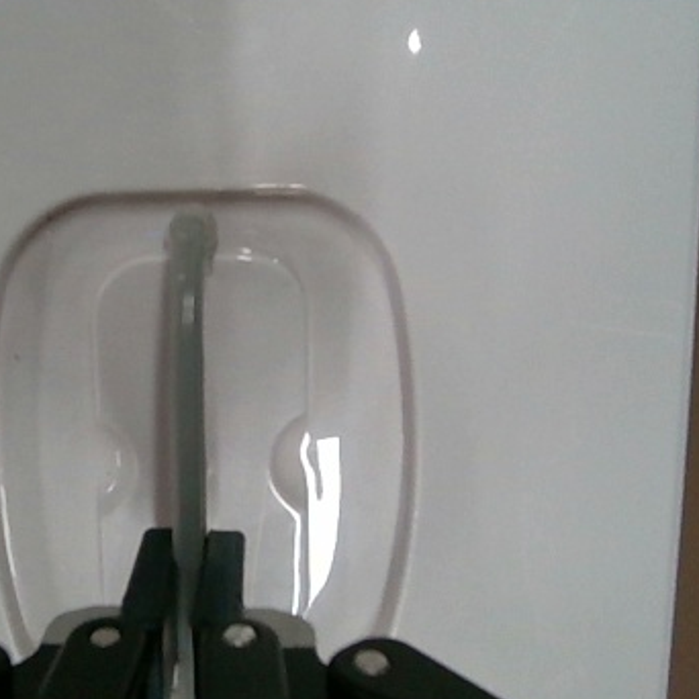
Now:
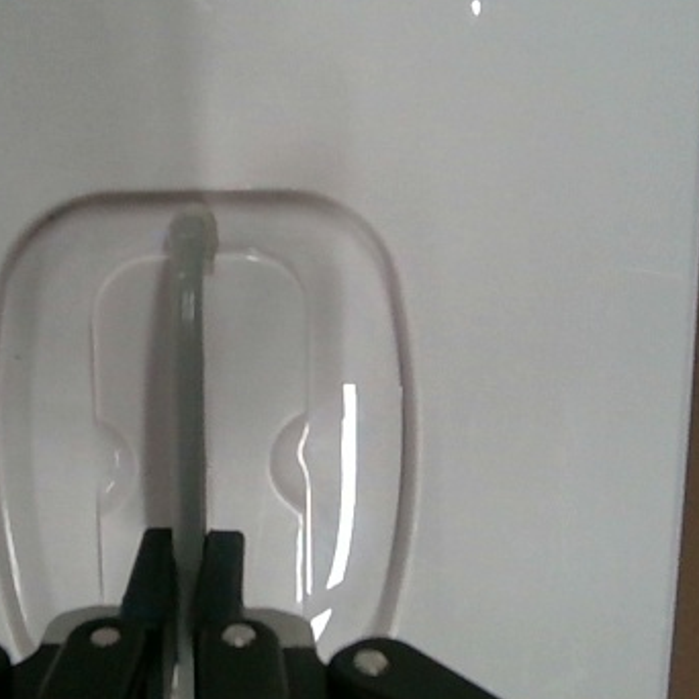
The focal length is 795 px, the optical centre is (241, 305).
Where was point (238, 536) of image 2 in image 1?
on the gripper
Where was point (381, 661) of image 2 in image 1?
on the gripper
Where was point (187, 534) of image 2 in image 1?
on the gripper
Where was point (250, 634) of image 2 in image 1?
on the gripper
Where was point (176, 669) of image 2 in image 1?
on the gripper
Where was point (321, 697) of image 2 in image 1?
on the gripper
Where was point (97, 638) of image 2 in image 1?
on the gripper
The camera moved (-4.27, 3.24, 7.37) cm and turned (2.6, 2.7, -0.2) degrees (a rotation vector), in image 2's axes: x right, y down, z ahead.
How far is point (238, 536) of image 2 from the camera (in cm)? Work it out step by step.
In image 1: it moves with the camera, so can't triangulate
Depth: about 15.8 cm
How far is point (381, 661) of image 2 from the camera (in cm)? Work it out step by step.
In image 1: it moves with the camera, so can't triangulate
Depth: about 10.9 cm
